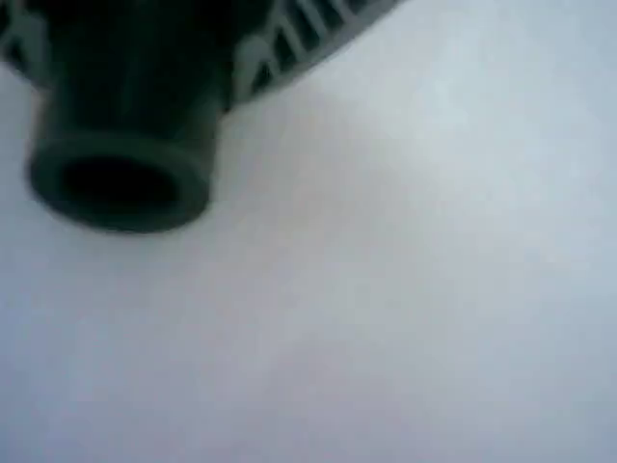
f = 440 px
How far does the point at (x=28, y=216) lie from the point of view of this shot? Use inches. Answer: The distance from the camera to the point at (x=28, y=216) is 5.6 inches.
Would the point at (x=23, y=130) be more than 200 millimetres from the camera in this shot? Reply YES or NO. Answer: NO
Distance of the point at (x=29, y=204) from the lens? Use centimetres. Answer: The point at (x=29, y=204) sits 14.0 centimetres from the camera.
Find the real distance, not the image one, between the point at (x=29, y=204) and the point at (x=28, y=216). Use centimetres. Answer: The actual distance between the point at (x=29, y=204) and the point at (x=28, y=216) is close to 0.5 centimetres.
